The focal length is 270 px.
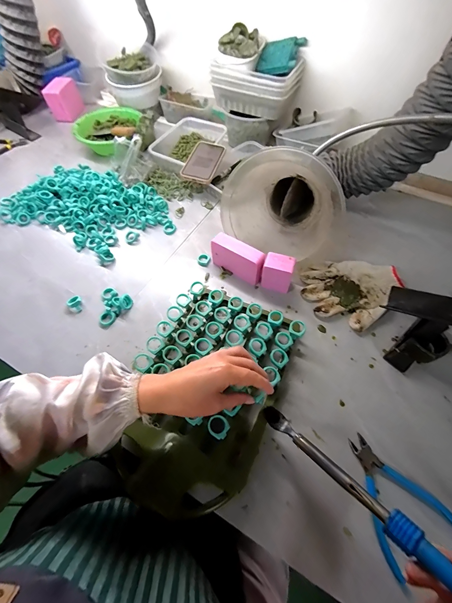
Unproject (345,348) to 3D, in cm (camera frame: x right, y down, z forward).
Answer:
(21.0, 8.3, 47.8)

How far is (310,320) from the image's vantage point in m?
0.507

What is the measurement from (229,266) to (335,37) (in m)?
0.611

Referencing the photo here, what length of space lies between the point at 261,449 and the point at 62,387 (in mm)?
278

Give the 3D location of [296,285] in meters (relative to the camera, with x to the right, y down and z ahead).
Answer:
(0.143, -0.032, 0.550)

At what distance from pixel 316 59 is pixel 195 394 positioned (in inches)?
33.20

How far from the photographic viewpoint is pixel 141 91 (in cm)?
81.6

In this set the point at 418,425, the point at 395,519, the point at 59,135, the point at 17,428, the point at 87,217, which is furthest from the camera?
the point at 59,135

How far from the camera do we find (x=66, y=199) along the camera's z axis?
0.667 meters

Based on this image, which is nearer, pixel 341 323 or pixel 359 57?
pixel 341 323

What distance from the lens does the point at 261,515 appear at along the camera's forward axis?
35.9cm

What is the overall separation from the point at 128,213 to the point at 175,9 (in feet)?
2.093

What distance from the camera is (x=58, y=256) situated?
2.003ft

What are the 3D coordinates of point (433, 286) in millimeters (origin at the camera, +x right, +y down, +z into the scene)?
(395, -28, 516)

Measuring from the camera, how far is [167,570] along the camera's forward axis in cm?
28.7

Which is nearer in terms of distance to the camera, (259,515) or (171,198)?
(259,515)

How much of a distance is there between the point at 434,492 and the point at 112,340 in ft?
1.764

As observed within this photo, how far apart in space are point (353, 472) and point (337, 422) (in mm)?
65

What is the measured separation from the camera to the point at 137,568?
29.1 centimetres

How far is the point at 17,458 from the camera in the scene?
0.921 ft

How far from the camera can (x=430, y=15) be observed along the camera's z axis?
573 mm

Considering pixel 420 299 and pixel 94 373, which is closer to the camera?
pixel 94 373

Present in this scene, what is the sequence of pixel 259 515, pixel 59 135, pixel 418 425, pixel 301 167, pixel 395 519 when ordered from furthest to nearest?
pixel 59 135
pixel 301 167
pixel 418 425
pixel 259 515
pixel 395 519
